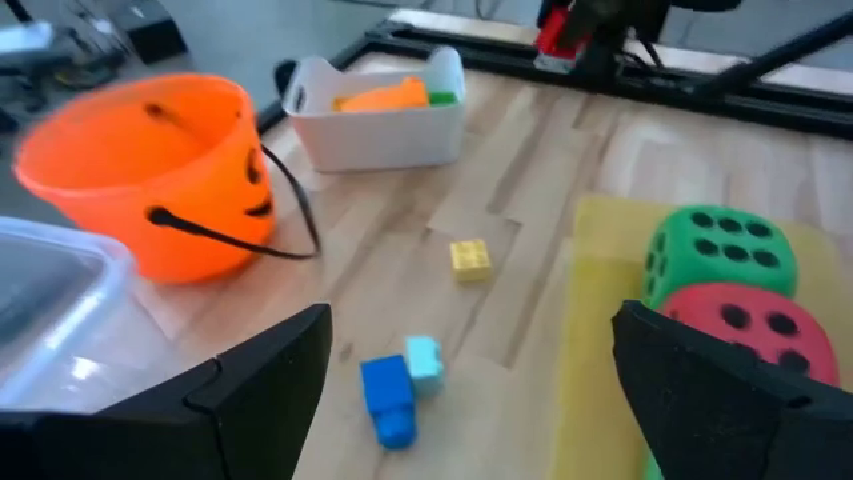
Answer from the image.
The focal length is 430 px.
(1) Which side edge of the image is the yellow tray at column 600, row 454 close to, right or left?
Solution: right
(2) To bring the yellow tray at column 600, row 454 to the middle of the view, should the image content be dragged left or right?
Solution: left
